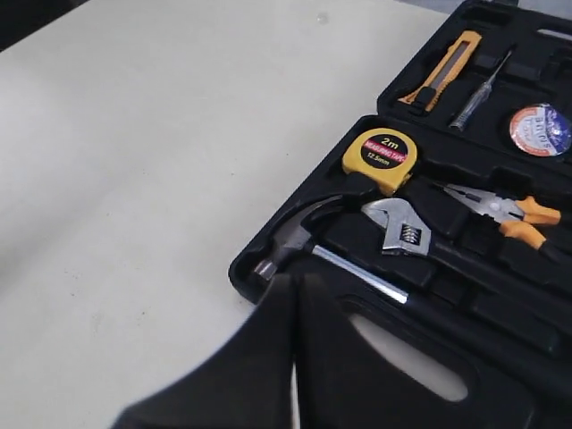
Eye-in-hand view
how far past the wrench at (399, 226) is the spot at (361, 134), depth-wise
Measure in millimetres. Depth difference is 60 mm.
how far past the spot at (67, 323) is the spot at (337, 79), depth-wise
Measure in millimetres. Depth difference is 151 mm.
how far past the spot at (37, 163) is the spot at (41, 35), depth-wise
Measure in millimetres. Depth difference is 188 mm.
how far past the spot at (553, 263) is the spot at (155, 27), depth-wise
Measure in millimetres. Depth difference is 336 mm.
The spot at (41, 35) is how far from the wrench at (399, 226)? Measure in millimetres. Looks like 633 mm.
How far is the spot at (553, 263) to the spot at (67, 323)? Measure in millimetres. About 374 mm.
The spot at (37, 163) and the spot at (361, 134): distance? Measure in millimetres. Estimated: 358 mm.
